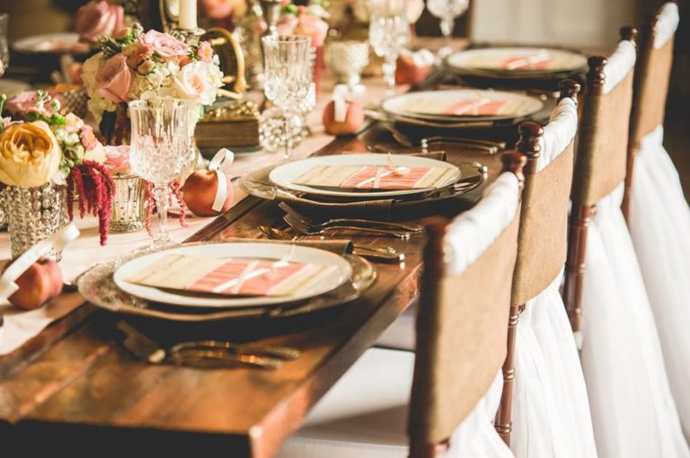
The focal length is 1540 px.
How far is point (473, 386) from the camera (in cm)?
168.2
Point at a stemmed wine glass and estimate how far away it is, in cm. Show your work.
Position in the image: (162, 148)
Edges: (160, 245), (163, 98)
Span in the image = √((163 - 160)² + (245 - 98)²) = 147 px
Actual span ≈ 17.6 cm
Depth = focal length · actual span / span in the image = 1540 · 17.6 / 147 = 184.4 cm
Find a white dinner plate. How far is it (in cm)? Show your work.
Position in the image: (243, 253)
Edges: (113, 278), (350, 268)
Span in the image = √((350 - 113)² + (278 - 268)²) = 237 px
Actual span ≈ 26.7 cm
Depth = focal length · actual span / span in the image = 1540 · 26.7 / 237 = 173.5 cm
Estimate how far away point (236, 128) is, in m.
2.346
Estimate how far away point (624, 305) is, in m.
2.444
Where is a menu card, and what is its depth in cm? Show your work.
Position in the image: (231, 276)
Edges: (130, 276), (328, 274)
Span in the image = √((328 - 130)² + (276 - 274)²) = 198 px
Actual span ≈ 21.8 cm
Depth = focal length · actual span / span in the image = 1540 · 21.8 / 198 = 169.6 cm
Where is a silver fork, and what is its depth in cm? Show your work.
Position in the image: (349, 220)
Edges: (278, 206), (423, 229)
Span in the image = √((423 - 278)² + (229 - 206)²) = 147 px
Actual span ≈ 19.1 cm
Depth = focal length · actual span / span in the image = 1540 · 19.1 / 147 = 200.1 cm
